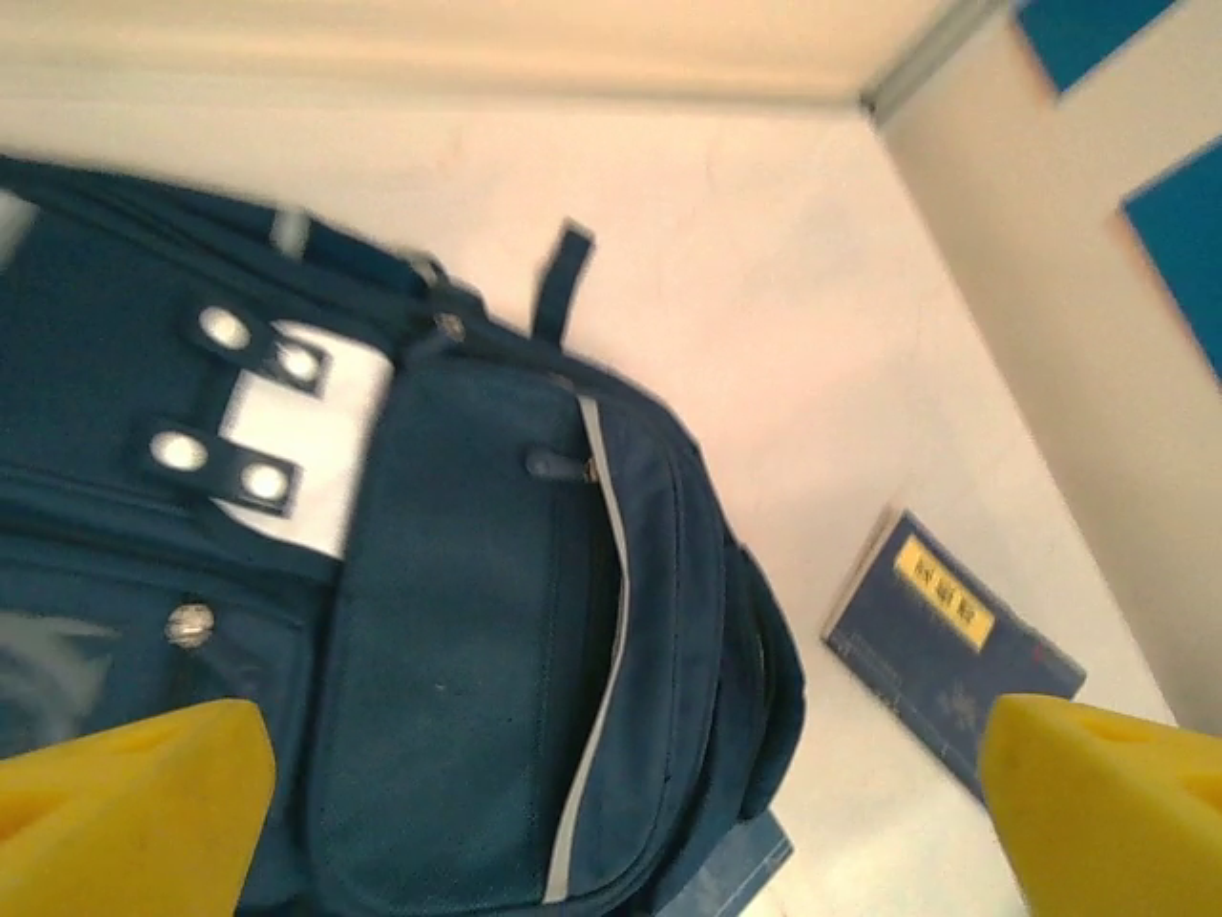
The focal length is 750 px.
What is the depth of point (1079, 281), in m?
0.684
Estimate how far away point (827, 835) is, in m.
0.457
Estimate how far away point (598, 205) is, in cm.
55.8
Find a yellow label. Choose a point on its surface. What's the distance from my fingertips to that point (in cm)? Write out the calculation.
Where the fingertips would meet: pixel (624, 737), depth ≈ 9.4 cm
Yellow label: pixel (944, 587), depth ≈ 55.5 cm
Forward = object depth - fingertip depth = 55.5 - 9.4 = 46.1 cm
Right of the fingertips ≈ 24.5 cm
Down from the fingertips ≈ 6.2 cm
Total distance = √(forward² + right² + down²) = √(46.1² + 24.5² + 6.2²) = 52.6 cm
